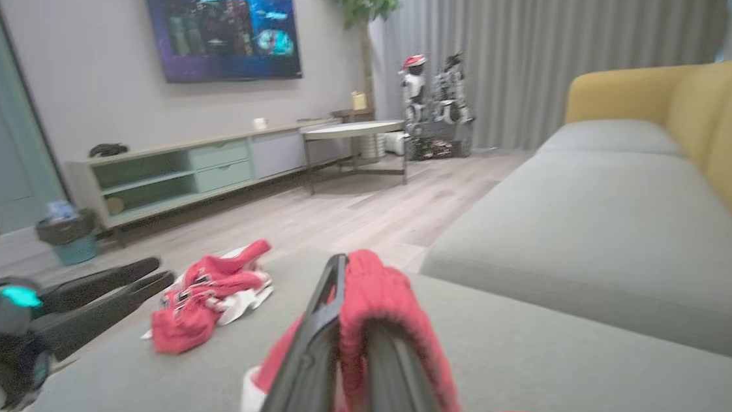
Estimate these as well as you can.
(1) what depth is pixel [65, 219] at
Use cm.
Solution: 147.8 centimeters.
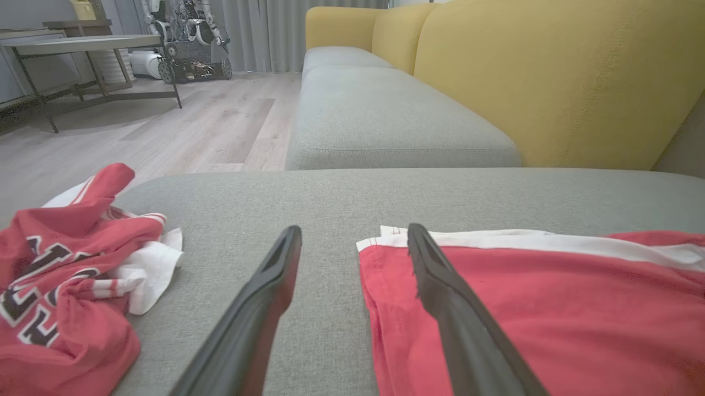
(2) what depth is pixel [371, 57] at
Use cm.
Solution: 188.8 centimeters.
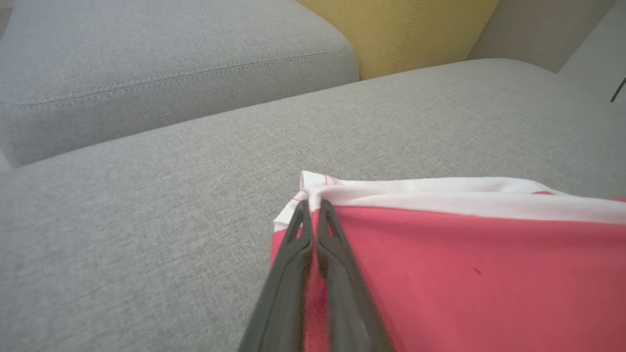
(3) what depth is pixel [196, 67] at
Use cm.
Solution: 31.4 centimeters.
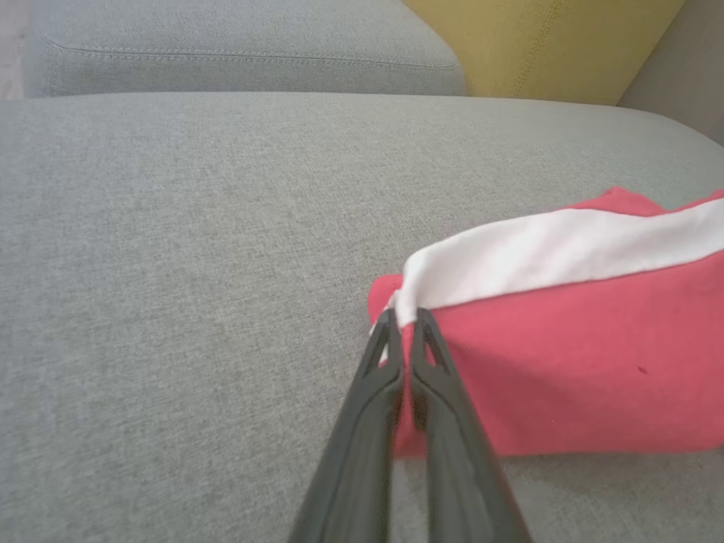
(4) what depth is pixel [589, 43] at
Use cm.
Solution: 52.6 centimeters.
